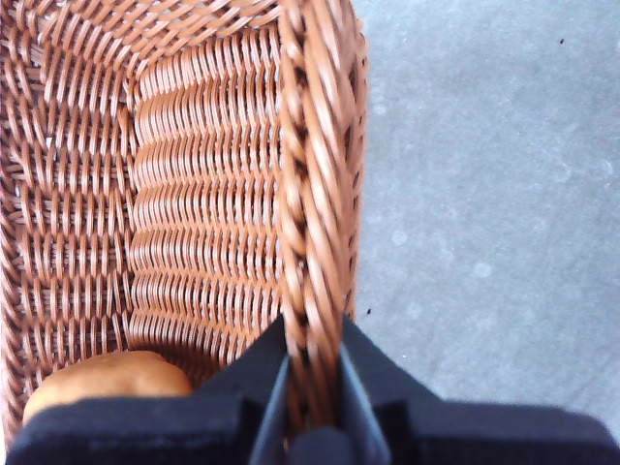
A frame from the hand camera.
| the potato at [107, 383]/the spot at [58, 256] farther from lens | The spot at [58, 256] |
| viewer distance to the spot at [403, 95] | 0.353 m |
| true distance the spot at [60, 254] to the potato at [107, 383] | 0.075 m |
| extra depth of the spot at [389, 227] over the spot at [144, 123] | 0.115 m |
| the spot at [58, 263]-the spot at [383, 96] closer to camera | The spot at [58, 263] |
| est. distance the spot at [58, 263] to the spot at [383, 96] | 0.265 m |
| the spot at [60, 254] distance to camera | 0.203 m |
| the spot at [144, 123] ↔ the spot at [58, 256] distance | 0.075 m |
